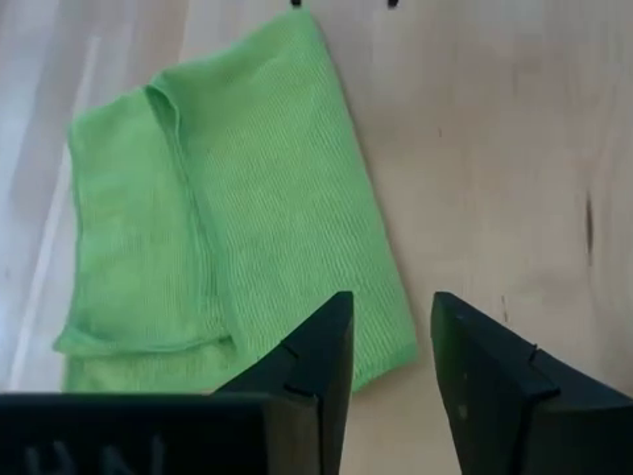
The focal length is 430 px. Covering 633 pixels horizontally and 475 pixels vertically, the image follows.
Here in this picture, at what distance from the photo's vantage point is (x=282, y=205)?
0.235 meters

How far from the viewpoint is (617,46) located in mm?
185

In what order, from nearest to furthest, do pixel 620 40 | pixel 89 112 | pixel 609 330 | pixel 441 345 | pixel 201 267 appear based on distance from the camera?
pixel 441 345 → pixel 609 330 → pixel 620 40 → pixel 201 267 → pixel 89 112

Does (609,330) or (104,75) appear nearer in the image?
(609,330)

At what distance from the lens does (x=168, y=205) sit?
269 mm

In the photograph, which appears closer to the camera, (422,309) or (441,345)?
(441,345)

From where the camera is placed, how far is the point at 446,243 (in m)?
0.193

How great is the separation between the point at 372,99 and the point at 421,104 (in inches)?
1.10

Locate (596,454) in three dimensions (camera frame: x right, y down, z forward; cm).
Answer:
(3.0, 2.3, 4.2)

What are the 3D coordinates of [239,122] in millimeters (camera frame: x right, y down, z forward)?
(-46, -70, 265)

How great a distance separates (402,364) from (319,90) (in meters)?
0.158

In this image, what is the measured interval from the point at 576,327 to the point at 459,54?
0.147 meters

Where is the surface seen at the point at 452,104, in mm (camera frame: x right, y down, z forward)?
(69, -67, 211)

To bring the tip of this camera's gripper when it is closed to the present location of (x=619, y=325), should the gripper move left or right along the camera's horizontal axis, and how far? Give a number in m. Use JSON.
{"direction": "right", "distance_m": 0.098}

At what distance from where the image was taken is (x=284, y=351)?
0.072 metres

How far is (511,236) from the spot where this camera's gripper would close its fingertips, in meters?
0.101

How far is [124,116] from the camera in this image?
31.0 cm

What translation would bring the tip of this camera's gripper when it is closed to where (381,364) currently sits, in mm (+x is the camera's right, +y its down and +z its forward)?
(8, 35, 74)

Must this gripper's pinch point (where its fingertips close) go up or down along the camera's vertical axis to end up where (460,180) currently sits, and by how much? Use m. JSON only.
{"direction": "up", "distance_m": 0.047}

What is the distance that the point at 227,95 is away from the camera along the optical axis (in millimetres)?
276

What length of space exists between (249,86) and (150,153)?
0.259 feet

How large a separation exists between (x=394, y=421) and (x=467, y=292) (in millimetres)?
64

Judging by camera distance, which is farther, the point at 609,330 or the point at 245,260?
the point at 245,260

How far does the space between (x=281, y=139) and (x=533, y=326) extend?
16.4 cm

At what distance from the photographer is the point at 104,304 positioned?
26.7cm

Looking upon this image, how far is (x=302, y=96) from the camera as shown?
0.251 m

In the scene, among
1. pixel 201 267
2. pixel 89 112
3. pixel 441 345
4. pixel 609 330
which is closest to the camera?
pixel 441 345
